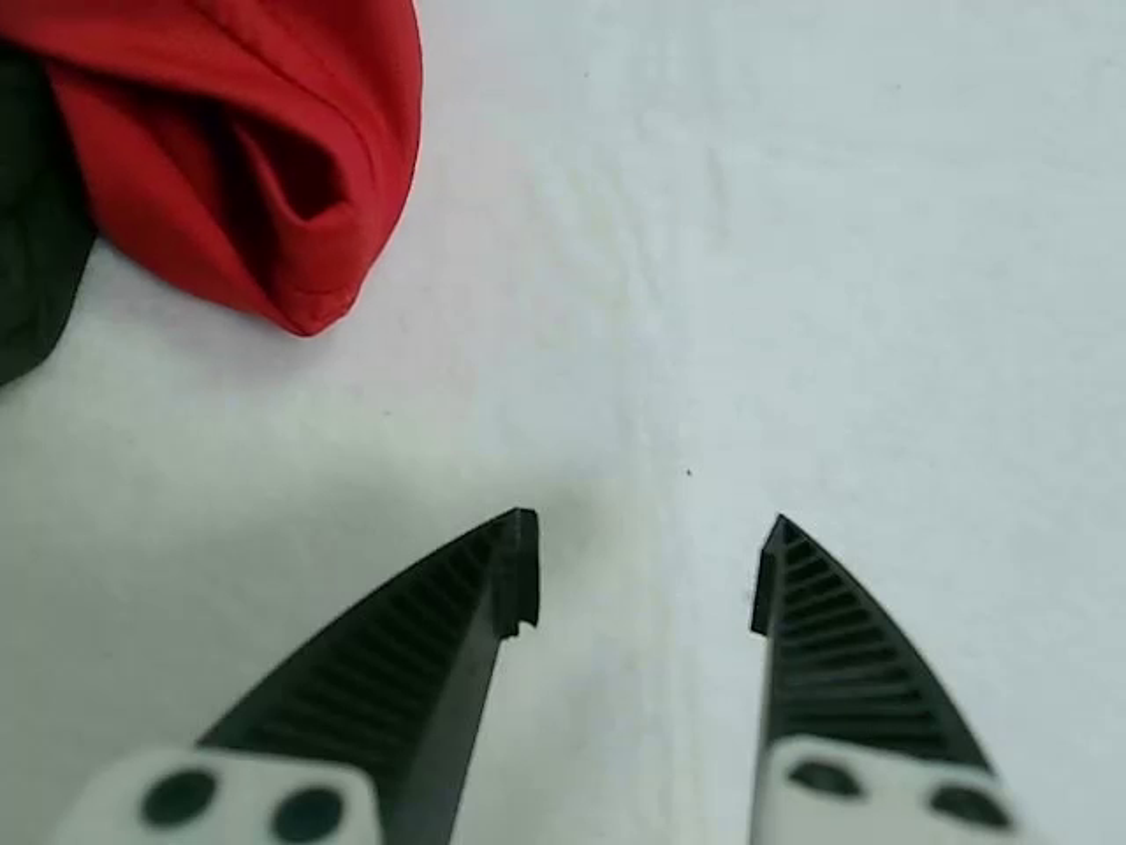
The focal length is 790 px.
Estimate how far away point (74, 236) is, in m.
0.140
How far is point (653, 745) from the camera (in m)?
0.148
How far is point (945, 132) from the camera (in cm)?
19.3
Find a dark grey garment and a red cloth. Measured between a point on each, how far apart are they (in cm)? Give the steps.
Dark grey garment: pixel (44, 219), depth ≈ 13.4 cm
Red cloth: pixel (243, 131), depth ≈ 13.4 cm
Difference across the image ≈ 3.7 cm
Depth difference = 13.4 - 13.4 = 0.0 cm
Distance = √(difference across the image² + depth difference²) = √(3.7² + 0.0²) = 3.7 cm
